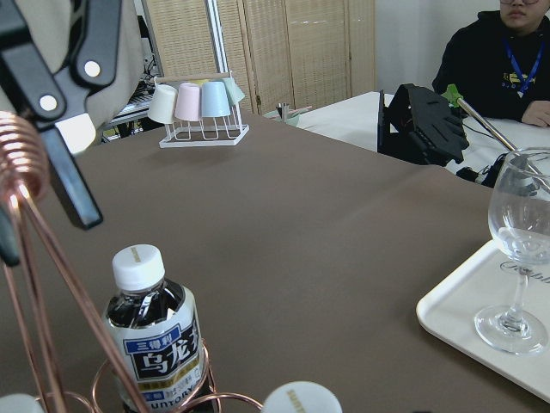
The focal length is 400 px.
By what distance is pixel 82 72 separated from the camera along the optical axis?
13.5cm

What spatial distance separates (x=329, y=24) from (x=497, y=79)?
1072 mm

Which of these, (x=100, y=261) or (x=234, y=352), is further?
(x=100, y=261)

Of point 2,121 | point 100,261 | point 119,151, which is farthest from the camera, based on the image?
point 119,151

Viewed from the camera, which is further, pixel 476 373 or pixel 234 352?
pixel 234 352

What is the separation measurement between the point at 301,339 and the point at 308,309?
0.156 feet

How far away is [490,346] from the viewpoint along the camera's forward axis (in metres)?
0.412

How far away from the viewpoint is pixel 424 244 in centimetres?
57.7

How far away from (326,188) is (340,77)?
1.803 meters

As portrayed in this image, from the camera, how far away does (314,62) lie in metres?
2.246

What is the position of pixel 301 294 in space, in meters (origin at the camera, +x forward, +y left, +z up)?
(0.519, -0.033, -0.117)

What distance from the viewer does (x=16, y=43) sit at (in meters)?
0.121

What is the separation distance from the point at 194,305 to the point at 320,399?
0.499ft

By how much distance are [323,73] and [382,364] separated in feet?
6.955

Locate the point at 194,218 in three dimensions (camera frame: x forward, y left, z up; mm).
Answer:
(733, 150, -24)

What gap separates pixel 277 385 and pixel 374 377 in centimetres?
9.8

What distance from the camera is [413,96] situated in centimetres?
95.9

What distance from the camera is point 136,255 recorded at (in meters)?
0.255

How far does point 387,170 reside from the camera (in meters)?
0.803

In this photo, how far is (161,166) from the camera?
987 mm

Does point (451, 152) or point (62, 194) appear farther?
point (451, 152)

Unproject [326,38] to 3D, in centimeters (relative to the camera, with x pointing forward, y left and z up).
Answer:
(223.9, -28.7, 94.0)

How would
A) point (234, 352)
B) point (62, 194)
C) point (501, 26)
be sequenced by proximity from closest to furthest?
point (62, 194) < point (234, 352) < point (501, 26)
